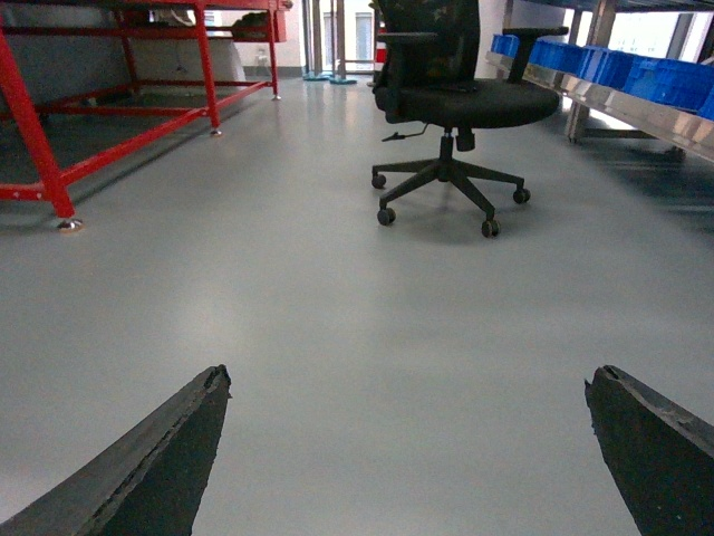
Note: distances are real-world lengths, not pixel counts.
how far between the spot at pixel column 209, row 395 and the spot at pixel column 465, row 130
Use a full sentence.
Answer: Measured in 3D, the distance from the spot at pixel column 209, row 395 to the spot at pixel column 465, row 130 is 158.4 cm.
Report the depth difference of the spot at pixel column 55, row 228 with respect to the spot at pixel column 649, row 458. Use a full sentence.
Answer: The camera's distance to the spot at pixel column 55, row 228 is greater than its distance to the spot at pixel column 649, row 458 by 142.7 cm.
Tell me by how much the spot at pixel column 465, row 130 is farther from the camera than the spot at pixel column 608, row 428. Use a full sentence.
Answer: The offset in depth of the spot at pixel column 465, row 130 relative to the spot at pixel column 608, row 428 is 144.4 cm.
What's the depth of the spot at pixel column 687, row 413 in this frame? Use a full sentence.
Answer: The camera is separated from the spot at pixel column 687, row 413 by 7.8 cm.
Estimate the distance from the camera to the spot at pixel column 209, row 395. Use a full sentence.
Answer: From the viewpoint of this photo, the spot at pixel column 209, row 395 is 9.2 cm away.
Next, the distance between the spot at pixel column 649, row 458 and the spot at pixel column 536, row 103. Use a full sentence.
Answer: The distance from the spot at pixel column 649, row 458 to the spot at pixel column 536, row 103 is 152.1 cm.
quick q: the spot at pixel column 536, row 103 under 300 cm from the cam?
Answer: yep
